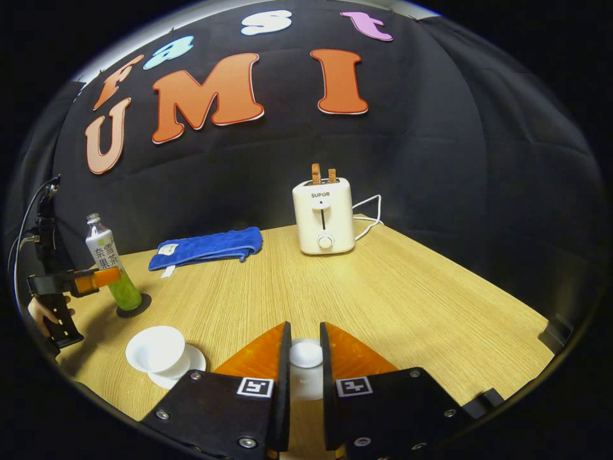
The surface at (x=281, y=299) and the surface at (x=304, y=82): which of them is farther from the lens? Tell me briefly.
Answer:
The surface at (x=304, y=82), by depth.
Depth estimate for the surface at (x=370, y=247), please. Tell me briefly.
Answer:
Somewhere near 46.7cm.
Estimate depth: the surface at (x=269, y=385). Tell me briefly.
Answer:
About 6.4cm from the camera.
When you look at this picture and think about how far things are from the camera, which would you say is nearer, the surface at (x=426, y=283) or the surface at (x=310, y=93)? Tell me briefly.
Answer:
The surface at (x=426, y=283), it seems.
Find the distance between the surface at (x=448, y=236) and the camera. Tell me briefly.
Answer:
59.7cm from the camera.
